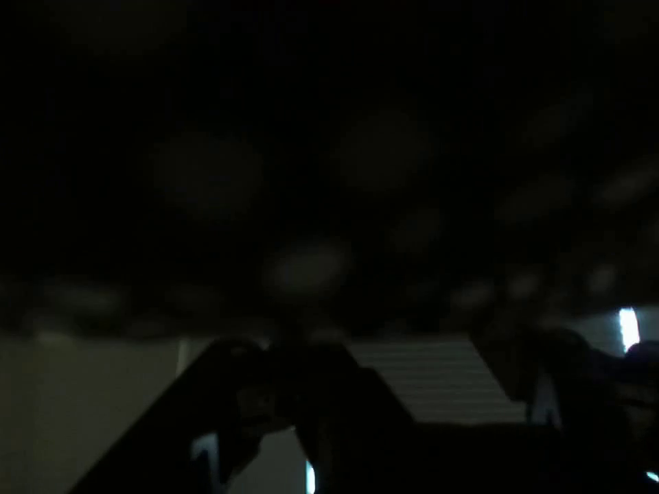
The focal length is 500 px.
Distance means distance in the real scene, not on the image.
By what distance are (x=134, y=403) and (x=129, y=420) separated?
0.04 meters

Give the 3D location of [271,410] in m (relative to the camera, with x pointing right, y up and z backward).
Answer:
(-0.014, -0.038, -0.118)

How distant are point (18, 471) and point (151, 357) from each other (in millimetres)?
408

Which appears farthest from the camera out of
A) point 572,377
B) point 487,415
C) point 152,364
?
point 152,364

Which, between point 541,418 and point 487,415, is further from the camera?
point 487,415

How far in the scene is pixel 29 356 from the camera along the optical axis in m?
1.25

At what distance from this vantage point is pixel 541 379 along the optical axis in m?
0.11

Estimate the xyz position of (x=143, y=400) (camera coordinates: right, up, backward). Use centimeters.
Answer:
(-45.8, -37.8, -122.4)

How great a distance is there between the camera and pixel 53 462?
1.20m

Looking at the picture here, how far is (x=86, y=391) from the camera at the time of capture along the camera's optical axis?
1.23 metres

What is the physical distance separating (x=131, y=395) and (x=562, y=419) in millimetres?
1300

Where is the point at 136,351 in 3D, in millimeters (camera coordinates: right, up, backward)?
(-485, -263, -1248)

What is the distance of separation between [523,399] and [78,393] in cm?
133.0

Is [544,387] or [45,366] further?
[45,366]

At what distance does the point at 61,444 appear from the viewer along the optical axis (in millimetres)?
1205

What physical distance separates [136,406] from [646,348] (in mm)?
1285

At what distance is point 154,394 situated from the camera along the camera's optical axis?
1227 mm

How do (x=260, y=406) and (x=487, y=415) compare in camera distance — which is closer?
(x=260, y=406)

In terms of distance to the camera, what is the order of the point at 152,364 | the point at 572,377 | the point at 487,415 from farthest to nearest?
the point at 152,364, the point at 487,415, the point at 572,377

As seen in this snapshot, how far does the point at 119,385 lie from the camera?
1.23 m

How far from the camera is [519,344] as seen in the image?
13.6 centimetres

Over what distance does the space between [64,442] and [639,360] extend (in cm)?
138.0
